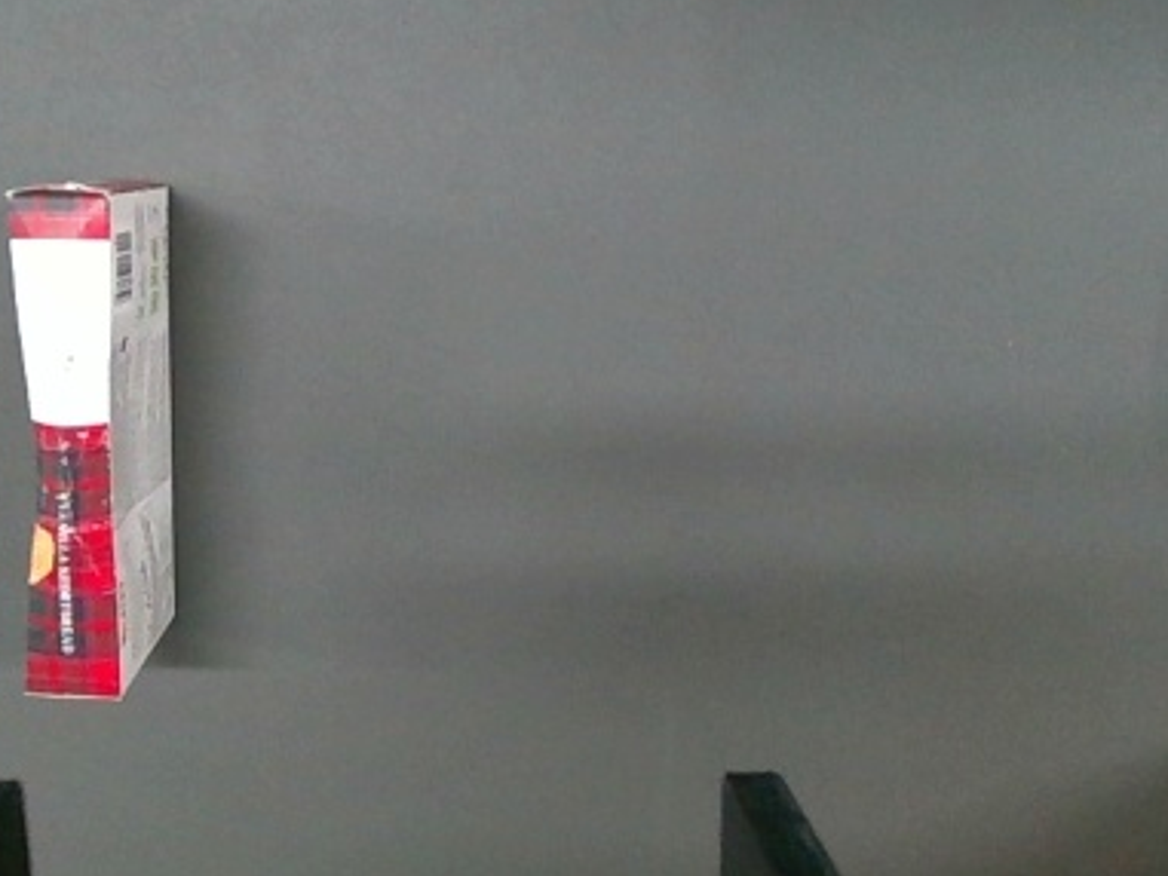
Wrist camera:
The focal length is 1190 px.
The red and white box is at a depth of 430 mm.
